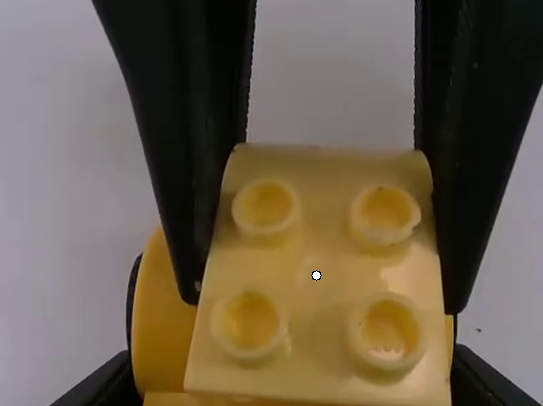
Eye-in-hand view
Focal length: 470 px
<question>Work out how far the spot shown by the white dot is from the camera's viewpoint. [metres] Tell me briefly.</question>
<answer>About 0.065 m.</answer>
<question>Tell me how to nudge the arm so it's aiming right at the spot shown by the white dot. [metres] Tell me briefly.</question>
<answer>0.003 m to the right and 0.035 m up.</answer>
